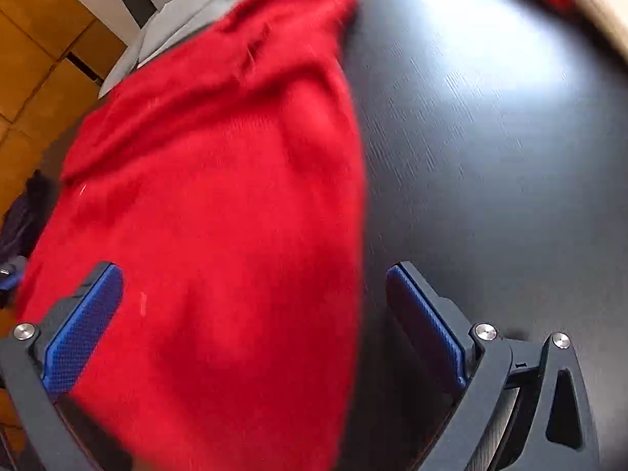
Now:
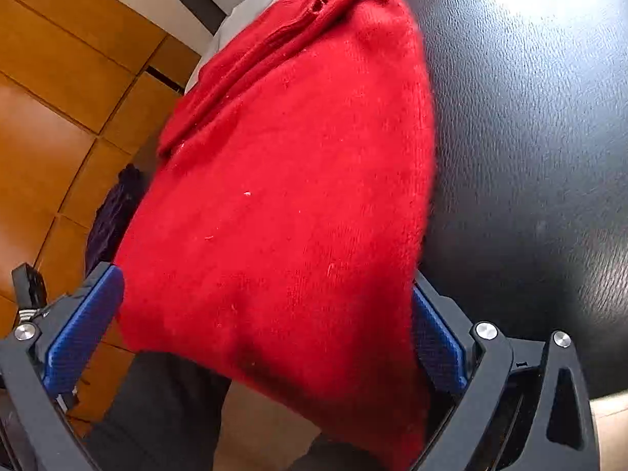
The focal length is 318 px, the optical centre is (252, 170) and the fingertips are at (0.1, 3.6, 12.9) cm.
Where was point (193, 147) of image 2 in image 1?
[93, 200]
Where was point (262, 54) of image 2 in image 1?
[178, 109]
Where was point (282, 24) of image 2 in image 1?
[206, 77]
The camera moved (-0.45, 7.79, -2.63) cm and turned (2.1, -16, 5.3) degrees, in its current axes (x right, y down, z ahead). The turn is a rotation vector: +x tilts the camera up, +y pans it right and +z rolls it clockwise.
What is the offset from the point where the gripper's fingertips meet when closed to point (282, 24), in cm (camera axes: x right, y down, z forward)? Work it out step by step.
Match in image 1: (206, 77)
Lens distortion: too large to triangulate
Depth ~ 29.7 cm
Right of the camera ~ 3.0 cm
Down from the camera ~ -14.8 cm
Offset = (right, down, depth) - fingertips = (3.0, -14.8, 29.7) - (0.1, 3.6, 12.9) = (2.9, -18.4, 16.8) cm
Would closing now pinch that exact spot? no
